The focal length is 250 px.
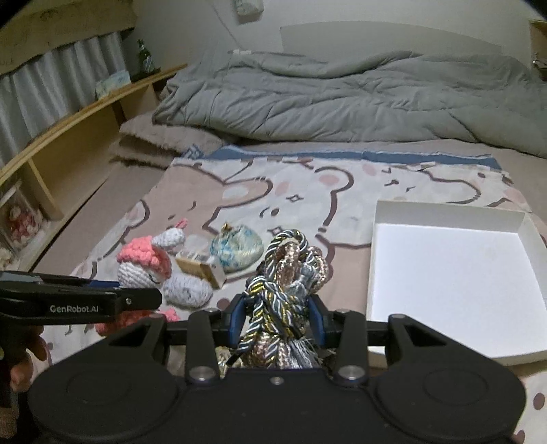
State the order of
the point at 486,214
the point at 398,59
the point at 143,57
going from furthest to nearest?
the point at 143,57, the point at 398,59, the point at 486,214

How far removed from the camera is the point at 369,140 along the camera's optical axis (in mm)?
714

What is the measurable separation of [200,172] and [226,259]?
37.3 cm

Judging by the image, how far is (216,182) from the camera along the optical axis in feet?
2.119

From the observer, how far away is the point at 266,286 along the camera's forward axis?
0.129m

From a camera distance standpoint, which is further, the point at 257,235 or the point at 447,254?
the point at 257,235

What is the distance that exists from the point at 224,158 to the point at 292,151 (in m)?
0.205

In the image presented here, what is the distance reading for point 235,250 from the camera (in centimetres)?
41.1

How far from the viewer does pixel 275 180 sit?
23.17 inches

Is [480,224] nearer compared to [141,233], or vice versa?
[480,224]

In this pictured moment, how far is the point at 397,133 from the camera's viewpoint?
2.239 ft

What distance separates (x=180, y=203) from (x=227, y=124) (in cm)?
33.8

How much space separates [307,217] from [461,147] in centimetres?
58.6

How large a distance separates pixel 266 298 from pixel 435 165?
595 millimetres

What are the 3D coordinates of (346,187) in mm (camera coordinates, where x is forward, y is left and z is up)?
(527, -144, 106)

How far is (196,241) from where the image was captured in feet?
1.613

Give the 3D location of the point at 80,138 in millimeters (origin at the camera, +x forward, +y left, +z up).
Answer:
(817, 895, 444)

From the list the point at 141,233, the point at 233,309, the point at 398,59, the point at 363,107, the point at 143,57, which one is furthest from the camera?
the point at 143,57

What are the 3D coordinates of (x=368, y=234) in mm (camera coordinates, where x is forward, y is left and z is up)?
(425, -156, 4)

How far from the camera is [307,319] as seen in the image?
0.124 metres

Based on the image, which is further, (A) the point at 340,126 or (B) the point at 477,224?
(A) the point at 340,126

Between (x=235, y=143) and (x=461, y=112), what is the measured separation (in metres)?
0.809

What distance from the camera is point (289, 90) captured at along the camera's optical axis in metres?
0.819
